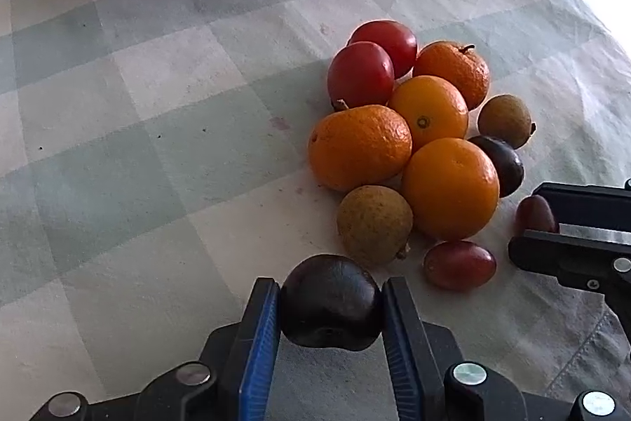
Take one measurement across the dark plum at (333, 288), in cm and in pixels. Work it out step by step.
True size ≈ 2.6 cm
Opposite edges: (329, 347), (336, 256)
Size in the image = sqrt((336 - 329)^2 + (347 - 256)^2) = 91 px
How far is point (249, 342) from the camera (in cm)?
8.9
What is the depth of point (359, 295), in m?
0.11
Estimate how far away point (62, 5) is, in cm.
21.2
